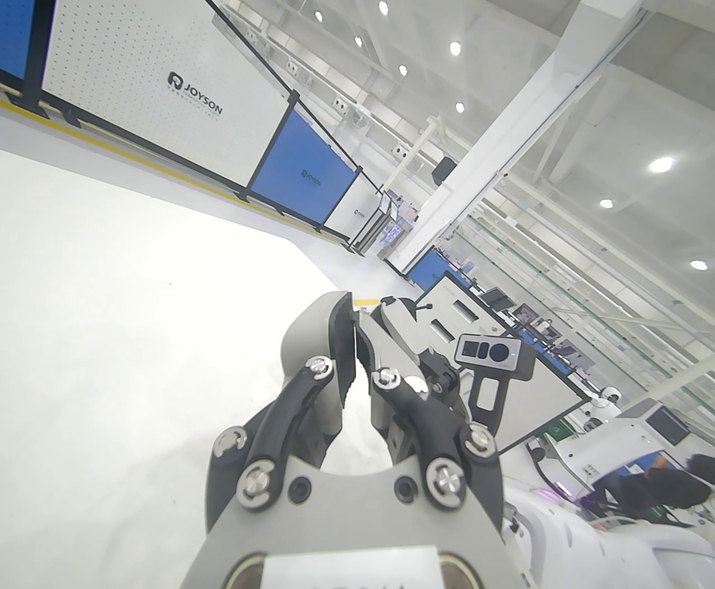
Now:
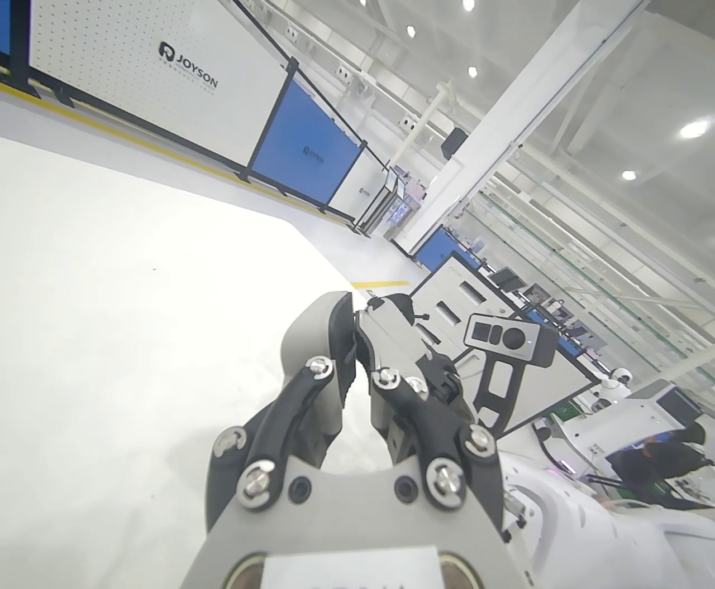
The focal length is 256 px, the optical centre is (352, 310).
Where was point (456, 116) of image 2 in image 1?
[445, 147]
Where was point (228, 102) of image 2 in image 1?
[231, 128]
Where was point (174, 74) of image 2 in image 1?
[181, 101]
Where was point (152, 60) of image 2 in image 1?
[161, 88]
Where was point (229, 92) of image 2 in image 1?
[232, 118]
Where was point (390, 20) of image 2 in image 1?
[384, 60]
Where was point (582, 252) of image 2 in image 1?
[567, 274]
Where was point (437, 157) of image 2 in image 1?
[428, 182]
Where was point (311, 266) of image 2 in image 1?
[314, 283]
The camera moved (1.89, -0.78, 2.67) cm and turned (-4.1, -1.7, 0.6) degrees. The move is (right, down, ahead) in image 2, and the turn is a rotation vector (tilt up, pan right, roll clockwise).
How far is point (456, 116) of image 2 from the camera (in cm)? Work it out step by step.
Match in image 1: (445, 147)
Lens distortion: small
With the camera's turn undone = (445, 147) rotated by (4.1, 1.7, -0.6) degrees = (457, 117)
Parallax in x = 457 - 456 = 1 px, too small to triangulate
Depth by eye ≈ 396.8 cm
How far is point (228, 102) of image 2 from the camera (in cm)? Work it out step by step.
Match in image 1: (231, 128)
Lens distortion: small
With the camera's turn undone = (231, 128) rotated by (4.1, 1.7, -0.6) degrees = (232, 103)
Parallax in x = 232 - 228 = 4 px, too small to triangulate
Depth by eye ≈ 182.3 cm
